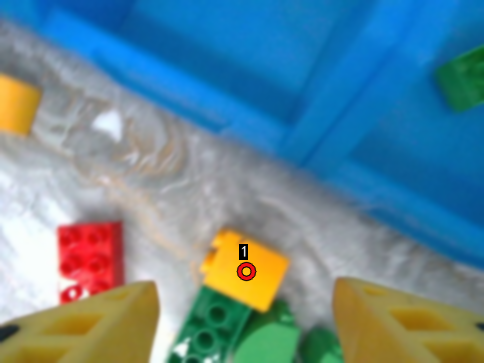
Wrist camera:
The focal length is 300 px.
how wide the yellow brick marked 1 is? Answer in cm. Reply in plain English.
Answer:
The real width of the yellow brick marked 1 is roughly 4.4cm.
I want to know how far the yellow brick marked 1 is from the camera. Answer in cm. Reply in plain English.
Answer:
Seen from the camera, the yellow brick marked 1 lies at a depth of 16.1cm.
